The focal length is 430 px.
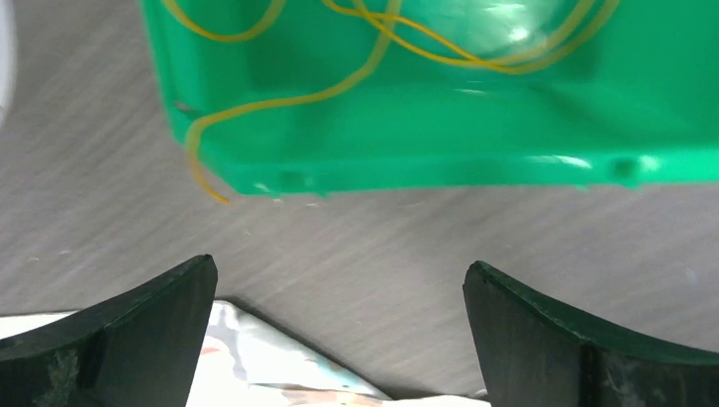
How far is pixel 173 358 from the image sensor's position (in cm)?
11.2

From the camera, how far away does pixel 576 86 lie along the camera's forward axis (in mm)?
174

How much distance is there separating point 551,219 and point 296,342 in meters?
0.155

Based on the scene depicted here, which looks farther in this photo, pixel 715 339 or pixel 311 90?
pixel 715 339

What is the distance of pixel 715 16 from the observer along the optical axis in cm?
11.6

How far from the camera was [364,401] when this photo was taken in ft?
0.864

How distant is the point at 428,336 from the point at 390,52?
15.9 cm

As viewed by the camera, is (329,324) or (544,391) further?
(329,324)

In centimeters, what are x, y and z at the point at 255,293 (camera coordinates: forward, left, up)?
(23.9, 5.9, -5.1)

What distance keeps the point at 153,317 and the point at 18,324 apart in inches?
8.96

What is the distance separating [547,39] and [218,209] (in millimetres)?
166

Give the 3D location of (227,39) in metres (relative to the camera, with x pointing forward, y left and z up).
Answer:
(0.156, 0.048, 0.060)

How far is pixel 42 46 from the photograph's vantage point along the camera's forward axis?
18.1 cm

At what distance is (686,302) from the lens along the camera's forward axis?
0.763 ft

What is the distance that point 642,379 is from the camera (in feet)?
0.202

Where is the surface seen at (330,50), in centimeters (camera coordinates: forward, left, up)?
(17.6, 1.2, 6.2)

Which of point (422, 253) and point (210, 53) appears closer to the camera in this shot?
point (210, 53)

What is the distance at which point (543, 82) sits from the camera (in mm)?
177

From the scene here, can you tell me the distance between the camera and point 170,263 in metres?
0.232

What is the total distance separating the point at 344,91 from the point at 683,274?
0.652 feet

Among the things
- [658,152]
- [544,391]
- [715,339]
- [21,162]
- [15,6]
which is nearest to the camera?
[544,391]

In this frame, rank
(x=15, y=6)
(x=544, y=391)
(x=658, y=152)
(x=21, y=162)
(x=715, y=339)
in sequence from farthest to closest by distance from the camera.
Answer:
1. (x=715, y=339)
2. (x=21, y=162)
3. (x=15, y=6)
4. (x=658, y=152)
5. (x=544, y=391)

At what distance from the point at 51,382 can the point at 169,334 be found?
46 millimetres
